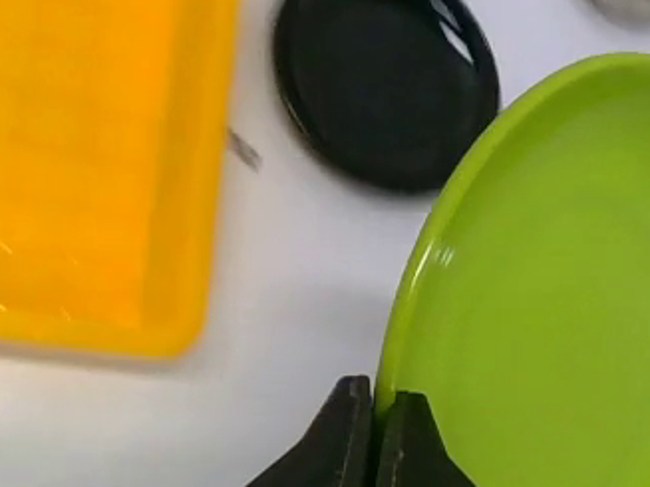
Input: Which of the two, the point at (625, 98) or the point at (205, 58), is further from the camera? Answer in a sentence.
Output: Of the two, the point at (625, 98) and the point at (205, 58), the farther is the point at (205, 58).
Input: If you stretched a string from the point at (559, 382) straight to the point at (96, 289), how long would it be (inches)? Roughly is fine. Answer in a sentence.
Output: The real-world distance between the point at (559, 382) and the point at (96, 289) is approximately 10 inches.
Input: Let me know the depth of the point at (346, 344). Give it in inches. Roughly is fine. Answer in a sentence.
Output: The camera is separated from the point at (346, 344) by 17 inches.
